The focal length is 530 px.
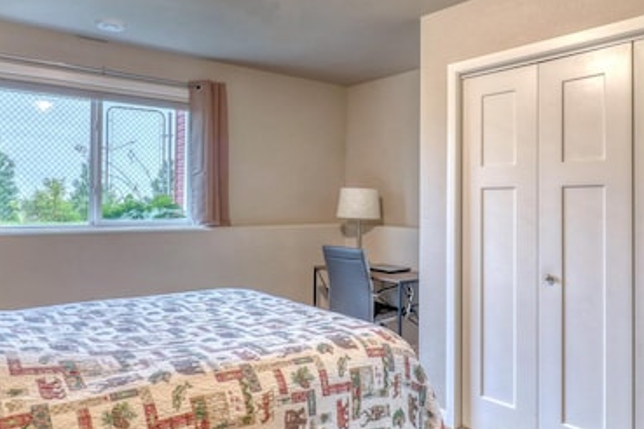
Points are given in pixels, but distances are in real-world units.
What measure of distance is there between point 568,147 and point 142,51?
2938mm

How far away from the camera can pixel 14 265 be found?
3.30 meters

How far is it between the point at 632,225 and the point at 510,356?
2.99 ft

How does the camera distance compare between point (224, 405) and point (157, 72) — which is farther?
point (157, 72)

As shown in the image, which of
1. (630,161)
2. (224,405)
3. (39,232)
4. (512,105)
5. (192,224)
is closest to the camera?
(224,405)

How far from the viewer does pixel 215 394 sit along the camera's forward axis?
159 cm

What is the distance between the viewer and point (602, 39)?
90.0 inches

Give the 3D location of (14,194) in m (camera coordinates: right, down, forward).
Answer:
(-1.96, -0.13, 3.43)

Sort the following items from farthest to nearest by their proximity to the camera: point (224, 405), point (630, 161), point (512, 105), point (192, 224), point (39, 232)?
1. point (192, 224)
2. point (39, 232)
3. point (512, 105)
4. point (630, 161)
5. point (224, 405)

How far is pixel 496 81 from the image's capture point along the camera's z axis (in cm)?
276

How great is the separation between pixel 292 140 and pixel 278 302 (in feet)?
7.60

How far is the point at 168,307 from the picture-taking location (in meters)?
2.52

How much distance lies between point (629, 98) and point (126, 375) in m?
2.24

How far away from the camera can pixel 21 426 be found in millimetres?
1342

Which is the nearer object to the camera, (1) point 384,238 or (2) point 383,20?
(2) point 383,20

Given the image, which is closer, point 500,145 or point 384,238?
point 500,145

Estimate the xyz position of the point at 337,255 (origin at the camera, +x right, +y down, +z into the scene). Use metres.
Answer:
(0.11, 0.28, 3.69)

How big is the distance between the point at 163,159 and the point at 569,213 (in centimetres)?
289

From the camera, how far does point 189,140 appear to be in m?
4.13

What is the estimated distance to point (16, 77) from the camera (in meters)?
3.37

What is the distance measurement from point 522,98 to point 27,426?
8.02 feet

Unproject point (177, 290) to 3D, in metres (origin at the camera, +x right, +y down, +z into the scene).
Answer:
(-1.05, 0.55, 3.91)

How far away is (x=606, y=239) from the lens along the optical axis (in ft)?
7.76
